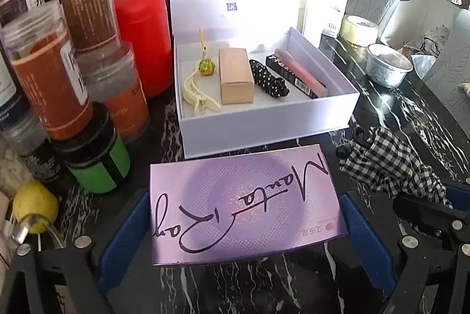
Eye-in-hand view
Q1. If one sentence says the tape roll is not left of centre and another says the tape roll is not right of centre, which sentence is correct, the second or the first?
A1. the first

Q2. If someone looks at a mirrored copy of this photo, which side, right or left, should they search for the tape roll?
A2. left

